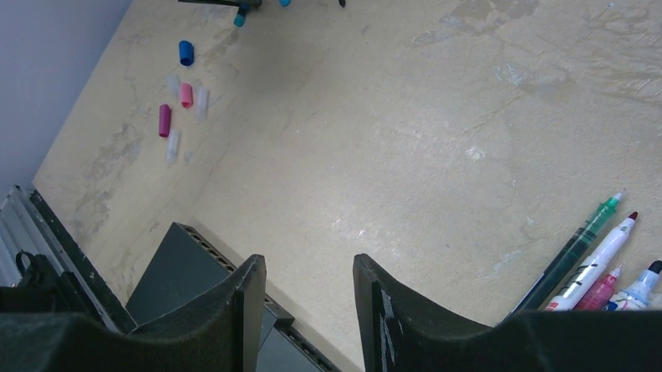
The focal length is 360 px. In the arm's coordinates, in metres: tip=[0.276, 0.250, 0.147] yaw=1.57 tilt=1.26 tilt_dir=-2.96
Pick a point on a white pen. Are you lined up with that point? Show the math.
White pen: pixel (594, 265)
Where the gripper would land if lowered straight down: (404, 299)
Gap right in the picture ≈ 0.112 m
Gap up in the picture ≈ 0.009 m
Picture right, in the arm's axes = (cos(yaw), sin(yaw)) = (cos(1.57), sin(1.57)) = (0.001, 1.000)
Picture up, in the arm's axes = (-sin(yaw), cos(yaw)) = (-1.000, 0.001)
Move = gap right × picture right + gap up × picture up = 0.112 × (0.001, 1.000) + 0.009 × (-1.000, 0.001) = (-0.009, 0.112) m
New position = tip + move = (0.276, 0.250) + (-0.009, 0.112) = (0.267, 0.362) m
Distance to move = √((-0.009)² + 0.112²) = 0.112 m
Lined up (within 0.02 m)? 0.112 ≥ 0.02, so no
